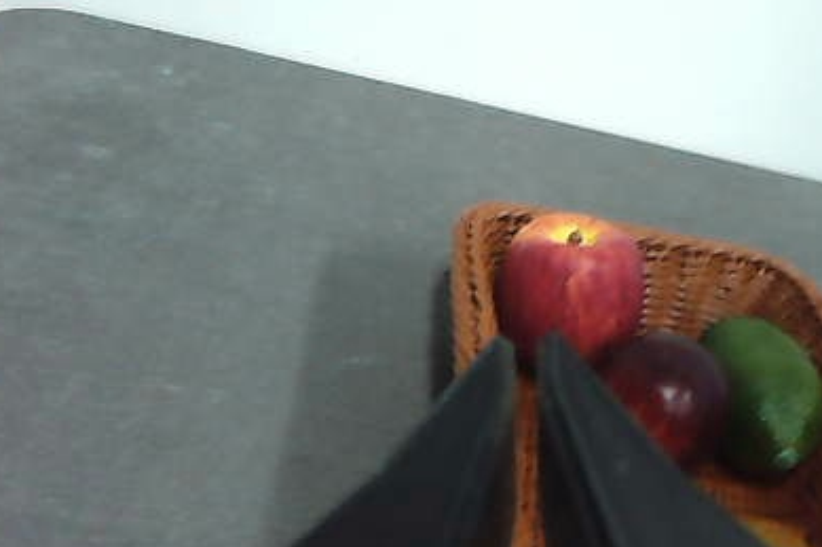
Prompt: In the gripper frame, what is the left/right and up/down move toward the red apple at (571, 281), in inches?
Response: To line the gripper up with the red apple at (571, 281) in its own frame, it should move 0.7 in right and 5.5 in down.

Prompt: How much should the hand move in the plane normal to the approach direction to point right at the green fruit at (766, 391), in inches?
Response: To center the green fruit at (766, 391) on the tool axis, the gripper moves 4.0 in right and 7.0 in down.

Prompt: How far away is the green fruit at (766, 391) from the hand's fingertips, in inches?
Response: Roughly 12.6 in.

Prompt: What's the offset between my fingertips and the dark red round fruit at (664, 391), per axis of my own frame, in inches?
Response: You'd move 2.1 in right, 6.2 in down and 8.5 in forward.

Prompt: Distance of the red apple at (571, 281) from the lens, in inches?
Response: 16.8 in.

